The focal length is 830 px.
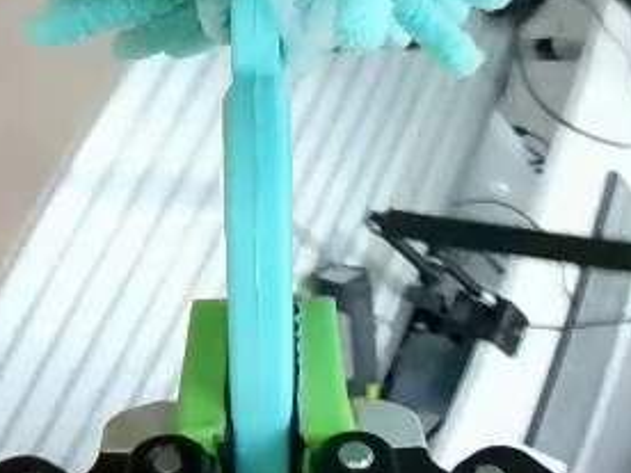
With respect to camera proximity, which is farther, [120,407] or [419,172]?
[419,172]

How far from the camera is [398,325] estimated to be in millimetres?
855

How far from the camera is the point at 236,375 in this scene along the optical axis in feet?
0.387

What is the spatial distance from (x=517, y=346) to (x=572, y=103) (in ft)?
0.908

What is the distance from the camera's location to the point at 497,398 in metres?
0.832

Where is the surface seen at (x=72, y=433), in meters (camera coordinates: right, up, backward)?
(-0.183, -0.155, -0.609)

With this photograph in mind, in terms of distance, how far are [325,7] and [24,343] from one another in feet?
1.678

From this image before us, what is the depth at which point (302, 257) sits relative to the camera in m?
0.760

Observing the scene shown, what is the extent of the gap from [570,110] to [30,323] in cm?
62.4

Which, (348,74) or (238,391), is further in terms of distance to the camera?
(348,74)

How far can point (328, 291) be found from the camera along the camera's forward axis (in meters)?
0.787

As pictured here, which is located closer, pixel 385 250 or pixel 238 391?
pixel 238 391

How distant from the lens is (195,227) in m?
0.666

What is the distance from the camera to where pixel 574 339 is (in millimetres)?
932

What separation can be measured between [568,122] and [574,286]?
0.184 meters

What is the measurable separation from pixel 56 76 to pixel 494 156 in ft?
2.011

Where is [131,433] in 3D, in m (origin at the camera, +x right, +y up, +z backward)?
(-0.026, -0.029, -0.116)

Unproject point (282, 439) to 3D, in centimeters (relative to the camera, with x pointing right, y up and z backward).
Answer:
(-0.4, -3.0, -11.8)

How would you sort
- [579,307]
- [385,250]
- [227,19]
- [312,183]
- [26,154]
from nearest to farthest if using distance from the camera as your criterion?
1. [227,19]
2. [26,154]
3. [312,183]
4. [385,250]
5. [579,307]

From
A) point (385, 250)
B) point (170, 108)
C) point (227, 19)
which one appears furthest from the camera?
point (385, 250)

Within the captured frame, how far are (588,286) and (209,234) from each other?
1.596 feet

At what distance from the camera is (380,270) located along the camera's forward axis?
835mm

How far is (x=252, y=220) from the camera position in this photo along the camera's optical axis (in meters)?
0.114
